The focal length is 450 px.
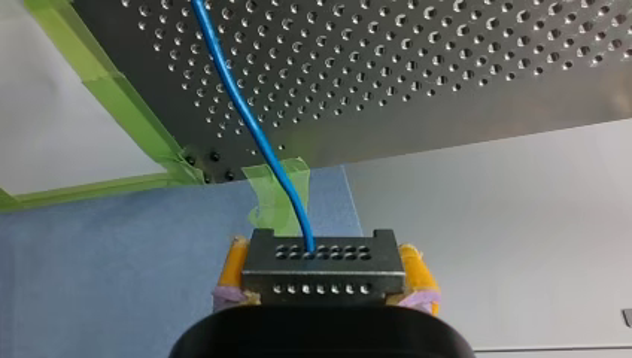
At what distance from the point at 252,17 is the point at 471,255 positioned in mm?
518

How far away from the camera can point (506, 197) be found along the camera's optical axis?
68.5 centimetres

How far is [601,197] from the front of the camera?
661 millimetres

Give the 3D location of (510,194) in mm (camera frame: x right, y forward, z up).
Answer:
(293, 684, -5)

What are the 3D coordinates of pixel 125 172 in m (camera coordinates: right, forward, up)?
(-0.208, 0.489, 0.021)

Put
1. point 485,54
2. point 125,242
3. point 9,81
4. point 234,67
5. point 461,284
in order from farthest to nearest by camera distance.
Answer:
point 461,284
point 125,242
point 9,81
point 234,67
point 485,54

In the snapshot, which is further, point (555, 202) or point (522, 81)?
point (555, 202)

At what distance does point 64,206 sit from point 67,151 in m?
0.190

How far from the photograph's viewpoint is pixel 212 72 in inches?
14.67

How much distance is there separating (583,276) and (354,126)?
0.489 meters

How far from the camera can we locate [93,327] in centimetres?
70.9

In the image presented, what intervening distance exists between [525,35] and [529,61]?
0.080 feet

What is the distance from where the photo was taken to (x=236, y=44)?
0.349 meters

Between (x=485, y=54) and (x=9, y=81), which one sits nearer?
(x=485, y=54)

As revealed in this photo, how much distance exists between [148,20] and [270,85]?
0.104m

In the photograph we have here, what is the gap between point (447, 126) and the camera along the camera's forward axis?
15.43 inches

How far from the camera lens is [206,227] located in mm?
622

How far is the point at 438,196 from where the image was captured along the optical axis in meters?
0.706

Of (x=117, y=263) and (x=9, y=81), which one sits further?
(x=117, y=263)

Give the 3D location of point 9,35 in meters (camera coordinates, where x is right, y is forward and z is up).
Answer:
(-0.249, 0.361, 0.126)

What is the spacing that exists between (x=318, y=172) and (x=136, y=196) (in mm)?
253

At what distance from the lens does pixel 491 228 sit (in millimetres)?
686

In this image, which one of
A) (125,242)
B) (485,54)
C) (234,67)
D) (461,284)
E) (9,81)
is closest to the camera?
(485,54)
